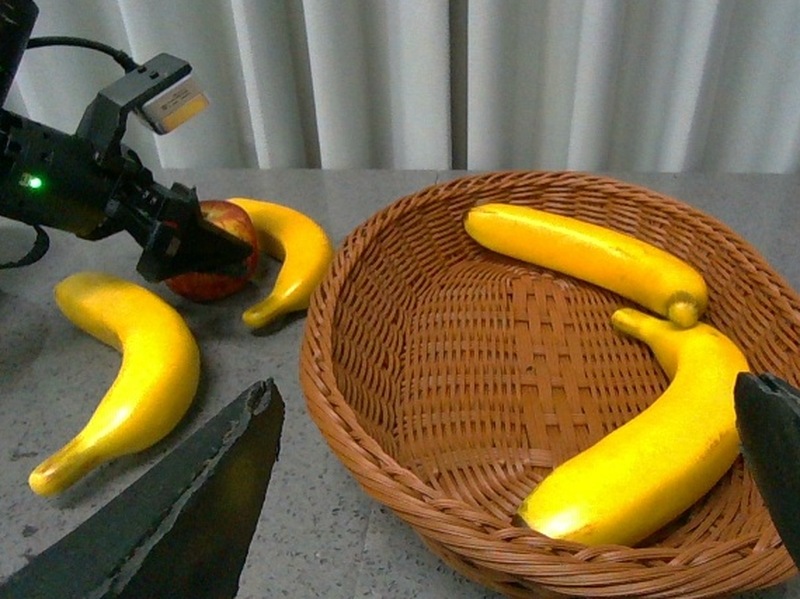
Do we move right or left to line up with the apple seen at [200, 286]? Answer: left
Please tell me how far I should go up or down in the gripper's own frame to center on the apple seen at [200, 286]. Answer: down 13.4 cm
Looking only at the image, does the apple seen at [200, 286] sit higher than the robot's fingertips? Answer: yes
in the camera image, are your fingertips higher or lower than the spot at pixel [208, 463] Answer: higher
